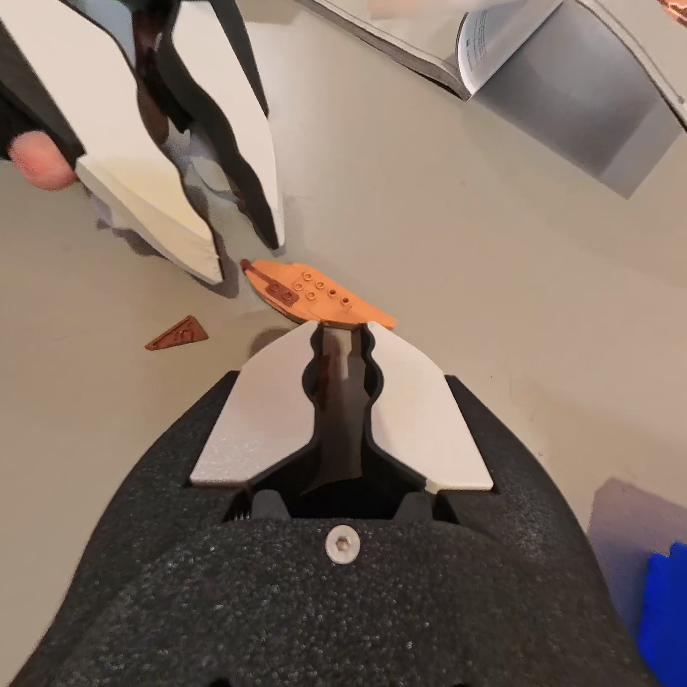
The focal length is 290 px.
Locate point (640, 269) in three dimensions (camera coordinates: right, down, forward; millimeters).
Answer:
(167, -41, 162)

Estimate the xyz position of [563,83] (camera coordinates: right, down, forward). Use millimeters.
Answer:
(148, -175, 194)

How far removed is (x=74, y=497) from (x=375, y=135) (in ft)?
0.852

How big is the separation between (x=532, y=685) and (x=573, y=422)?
13.9 centimetres

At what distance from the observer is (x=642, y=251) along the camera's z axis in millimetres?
165

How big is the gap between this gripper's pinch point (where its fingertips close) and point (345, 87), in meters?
0.172

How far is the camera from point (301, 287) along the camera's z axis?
14.9cm

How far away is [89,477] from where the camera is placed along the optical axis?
13.9 centimetres

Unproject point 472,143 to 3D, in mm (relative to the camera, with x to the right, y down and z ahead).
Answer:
(82, -128, 184)

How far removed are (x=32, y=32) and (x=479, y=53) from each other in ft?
0.732

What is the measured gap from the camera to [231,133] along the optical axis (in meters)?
0.122

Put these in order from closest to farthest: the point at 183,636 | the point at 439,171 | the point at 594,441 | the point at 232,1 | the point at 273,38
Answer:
1. the point at 183,636
2. the point at 232,1
3. the point at 594,441
4. the point at 439,171
5. the point at 273,38

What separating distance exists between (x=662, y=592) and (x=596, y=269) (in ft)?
0.483

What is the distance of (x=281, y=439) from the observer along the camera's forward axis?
7.2 centimetres

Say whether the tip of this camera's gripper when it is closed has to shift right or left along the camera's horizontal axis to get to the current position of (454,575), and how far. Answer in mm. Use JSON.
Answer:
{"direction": "right", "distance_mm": 19}

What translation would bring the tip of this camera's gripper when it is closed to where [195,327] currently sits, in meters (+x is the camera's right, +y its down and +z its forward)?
(-0.078, 0.000, 0.010)

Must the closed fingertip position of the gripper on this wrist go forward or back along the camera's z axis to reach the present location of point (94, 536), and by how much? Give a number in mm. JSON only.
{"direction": "back", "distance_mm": 91}

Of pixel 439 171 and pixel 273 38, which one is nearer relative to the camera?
pixel 439 171

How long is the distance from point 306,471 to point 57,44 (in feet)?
0.458

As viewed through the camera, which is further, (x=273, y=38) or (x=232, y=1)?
(x=273, y=38)

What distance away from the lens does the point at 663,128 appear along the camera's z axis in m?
0.184

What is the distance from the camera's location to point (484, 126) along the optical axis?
18.7 centimetres

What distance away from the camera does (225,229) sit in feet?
0.559

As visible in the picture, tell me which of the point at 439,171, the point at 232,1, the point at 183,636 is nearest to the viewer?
the point at 183,636

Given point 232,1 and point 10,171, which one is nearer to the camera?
point 232,1

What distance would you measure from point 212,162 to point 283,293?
81 millimetres

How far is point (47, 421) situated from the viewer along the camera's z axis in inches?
5.71
